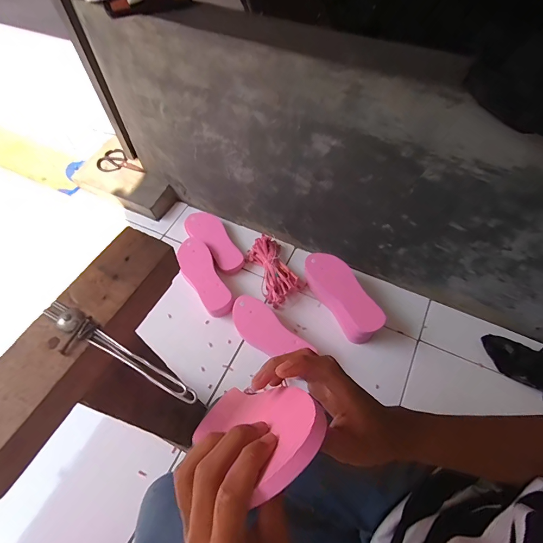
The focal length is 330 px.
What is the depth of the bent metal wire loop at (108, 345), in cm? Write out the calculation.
Edge pixels: (51, 304), (194, 404)
Actual span ≈ 12.8 cm
Span in the image = √((194 − 51)² + (404 − 304)²) = 174 px
Distance from the camera = focal length × actual span ÷ span in the image = 330 × 12.8 ÷ 174 = 24.3 cm
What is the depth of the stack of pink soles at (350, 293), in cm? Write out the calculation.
Edge pixels: (310, 253), (372, 336)
Actual span ≈ 26.8 cm
Span in the image = √((372 − 310)² + (336 − 253)²) = 104 px
Distance from the camera = focal length × actual span ÷ span in the image = 330 × 26.8 ÷ 104 = 85.0 cm
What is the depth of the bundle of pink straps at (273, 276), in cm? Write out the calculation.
Edge pixels: (254, 241), (286, 297)
Actual span ≈ 18.4 cm
Span in the image = √((286 − 254)² + (297 − 241)²) = 64 px
Distance from the camera = focal length × actual span ÷ span in the image = 330 × 18.4 ÷ 64 = 94.9 cm
